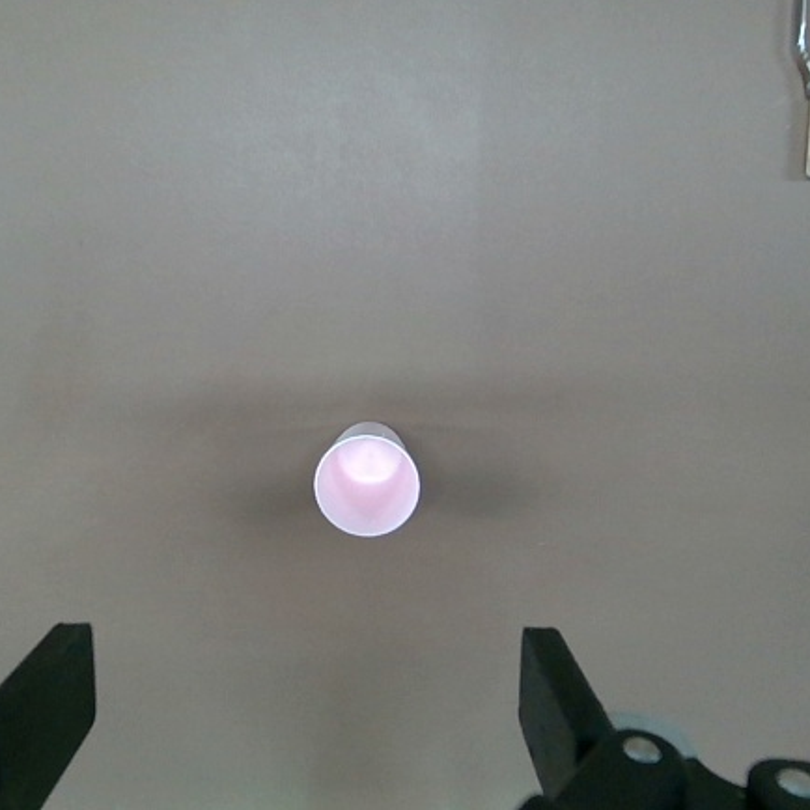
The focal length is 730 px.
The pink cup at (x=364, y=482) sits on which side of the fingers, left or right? Right
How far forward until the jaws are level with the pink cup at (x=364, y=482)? Around 42.4 centimetres
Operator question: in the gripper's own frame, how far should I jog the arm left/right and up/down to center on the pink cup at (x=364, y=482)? 1.6 centimetres to the right; 6.7 centimetres down
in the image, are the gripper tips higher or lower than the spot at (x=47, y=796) Higher
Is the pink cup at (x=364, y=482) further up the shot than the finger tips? Yes
